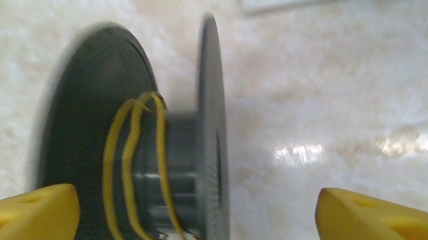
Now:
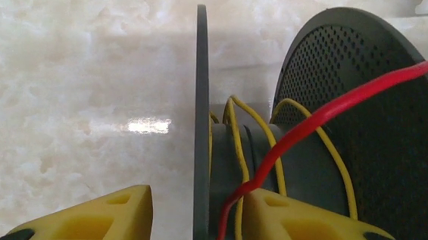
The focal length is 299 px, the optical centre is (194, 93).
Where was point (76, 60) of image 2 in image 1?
[4, 84]
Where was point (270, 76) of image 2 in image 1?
hidden
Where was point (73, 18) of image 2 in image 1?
[3, 54]
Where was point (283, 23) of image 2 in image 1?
[152, 36]
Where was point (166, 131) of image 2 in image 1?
hidden
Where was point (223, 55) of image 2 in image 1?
hidden
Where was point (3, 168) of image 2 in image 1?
out of view
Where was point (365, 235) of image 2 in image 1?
on the gripper
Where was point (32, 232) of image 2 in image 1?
on the gripper
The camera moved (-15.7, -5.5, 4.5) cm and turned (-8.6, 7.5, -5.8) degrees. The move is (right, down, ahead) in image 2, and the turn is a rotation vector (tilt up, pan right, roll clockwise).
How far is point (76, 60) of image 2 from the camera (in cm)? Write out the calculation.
Same point in image 1: (4, 84)
Lens distortion: small
Without the rotation = (4, 84) rotated by (8.6, -7.5, 5.8) degrees = (-57, 11)
Parallax in x = -57 - 76 = -133 px
Pixels from centre = -57 - 194 = -251 px
Depth = (focal length * move right - pixels from centre * move ahead) / parallax = (299 * (-15.7) - (-251) * 4.5) / (-133) = (-4694.3 - (-1129.5)) / (-133) = -3564.8 / (-133) = 26.8 cm
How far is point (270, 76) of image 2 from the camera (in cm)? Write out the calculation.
Same point in image 1: hidden, so can't triangulate
Depth: about 26.1 cm
